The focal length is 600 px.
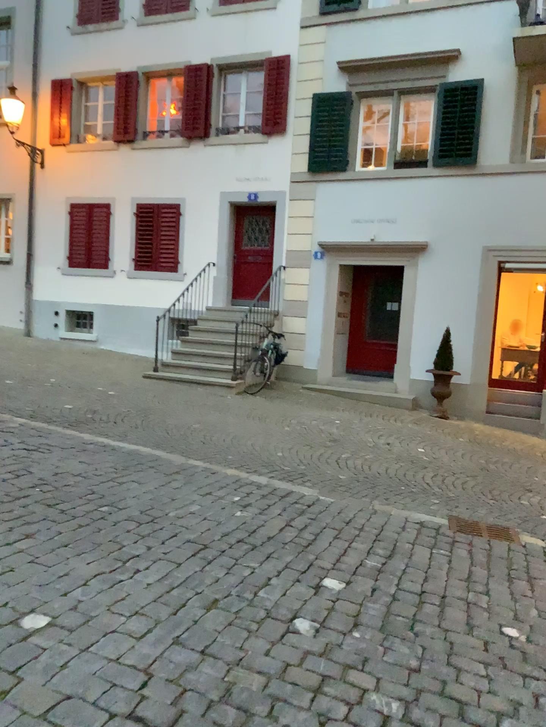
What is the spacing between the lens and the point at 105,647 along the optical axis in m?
2.38

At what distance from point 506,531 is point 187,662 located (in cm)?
325

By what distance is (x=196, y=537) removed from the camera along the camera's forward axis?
3.79 m

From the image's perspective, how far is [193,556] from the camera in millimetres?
3457

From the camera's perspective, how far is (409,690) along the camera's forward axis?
2.40 meters

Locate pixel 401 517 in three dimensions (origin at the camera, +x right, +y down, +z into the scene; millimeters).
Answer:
(1048, 1312, 4898)

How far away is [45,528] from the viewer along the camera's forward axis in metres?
3.53

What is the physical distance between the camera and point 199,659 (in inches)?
94.2

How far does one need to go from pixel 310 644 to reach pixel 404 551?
1.63 m

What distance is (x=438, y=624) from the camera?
301cm

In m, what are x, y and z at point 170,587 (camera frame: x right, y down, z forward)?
(-0.50, 1.16, 3.00)

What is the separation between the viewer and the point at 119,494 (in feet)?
14.4

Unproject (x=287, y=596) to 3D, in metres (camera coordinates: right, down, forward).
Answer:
(0.08, 1.24, 3.10)

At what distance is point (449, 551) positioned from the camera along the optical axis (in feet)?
13.8
